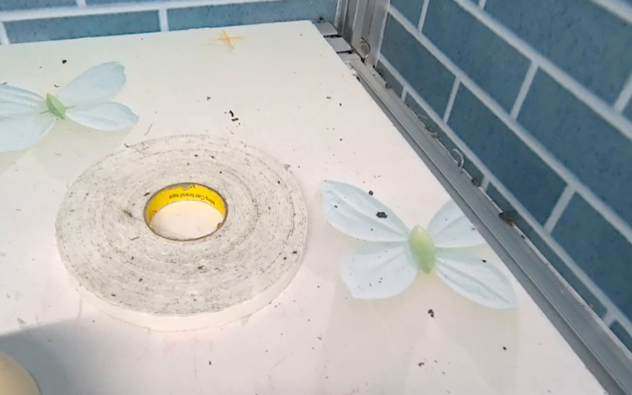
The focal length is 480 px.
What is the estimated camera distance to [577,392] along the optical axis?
0.696 ft

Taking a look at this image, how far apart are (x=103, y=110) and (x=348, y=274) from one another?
20.3 cm

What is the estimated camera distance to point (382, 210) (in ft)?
0.92

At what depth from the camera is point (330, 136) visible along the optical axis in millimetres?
333

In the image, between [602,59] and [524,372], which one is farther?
[602,59]

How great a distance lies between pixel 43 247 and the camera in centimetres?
22.6

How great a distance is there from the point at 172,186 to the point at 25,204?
0.08 m

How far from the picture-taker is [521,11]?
13.55 inches

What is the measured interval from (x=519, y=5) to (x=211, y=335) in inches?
11.09

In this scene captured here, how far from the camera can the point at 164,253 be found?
22.7 centimetres

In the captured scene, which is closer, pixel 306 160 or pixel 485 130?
pixel 306 160

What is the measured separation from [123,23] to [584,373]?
0.38 m

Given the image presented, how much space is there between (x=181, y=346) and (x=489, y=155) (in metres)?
0.27

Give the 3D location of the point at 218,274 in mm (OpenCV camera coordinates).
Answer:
(-46, 35, 221)

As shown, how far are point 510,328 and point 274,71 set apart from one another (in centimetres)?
25.7

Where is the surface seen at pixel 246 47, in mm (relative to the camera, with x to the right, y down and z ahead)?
(-61, -114, 428)

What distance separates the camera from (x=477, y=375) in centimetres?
20.9

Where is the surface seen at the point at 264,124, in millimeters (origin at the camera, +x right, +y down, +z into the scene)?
(-36, -43, 337)

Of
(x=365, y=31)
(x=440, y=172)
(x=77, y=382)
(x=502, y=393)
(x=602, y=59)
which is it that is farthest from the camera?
(x=365, y=31)

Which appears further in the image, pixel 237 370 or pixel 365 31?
pixel 365 31

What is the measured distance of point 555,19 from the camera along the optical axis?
0.32 metres

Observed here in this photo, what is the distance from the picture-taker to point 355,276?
0.24m

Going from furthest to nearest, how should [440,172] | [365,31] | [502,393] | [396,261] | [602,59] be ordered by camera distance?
[365,31] → [440,172] → [602,59] → [396,261] → [502,393]
